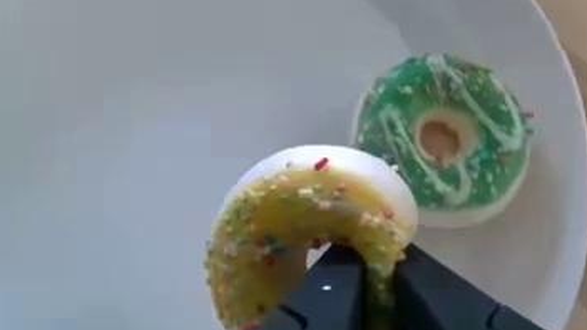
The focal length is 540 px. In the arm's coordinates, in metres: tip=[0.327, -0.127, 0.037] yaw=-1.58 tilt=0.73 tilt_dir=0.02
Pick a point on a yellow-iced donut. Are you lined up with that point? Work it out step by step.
Yellow-iced donut: pixel (291, 252)
Spot straight below the gripper: (378, 259)
Error right in the image ≈ -0.016 m
Error up in the image ≈ 0.000 m
Image right, in the arm's axes = (cos(yaw), sin(yaw)) = (cos(-1.58), sin(-1.58)) = (-0.009, -1.000)
Image up, in the arm's axes = (-sin(yaw), cos(yaw)) = (1.000, -0.009)
Move = error right × image right + error up × image up = -0.016 × (-0.009, -1.000) + 0.000 × (1.000, -0.009) = (0.000, 0.016) m
Goal = tip + move = (0.327, -0.127) + (0.000, 0.016) = (0.327, -0.111) m
Length of the move = √(0.000² + 0.016²) = 0.016 m
Lined up (within 0.02 m)? 0.016 < 0.02, so yes
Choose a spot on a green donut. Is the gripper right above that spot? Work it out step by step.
Green donut: pixel (442, 138)
Spot straight below the gripper: (378, 259)
Error right in the image ≈ 0.021 m
Error up in the image ≈ 0.040 m
Image right, in the arm's axes = (cos(yaw), sin(yaw)) = (cos(-1.58), sin(-1.58)) = (-0.009, -1.000)
Image up, in the arm's axes = (-sin(yaw), cos(yaw)) = (1.000, -0.009)
Move = error right × image right + error up × image up = 0.021 × (-0.009, -1.000) + 0.040 × (1.000, -0.009) = (0.040, -0.021) m
Goal = tip + move = (0.327, -0.127) + (0.040, -0.021) = (0.367, -0.148) m
Length of the move = √(0.040² + (-0.021)²) = 0.045 m
Lined up (within 0.02 m)? 0.045 ≥ 0.02, so no
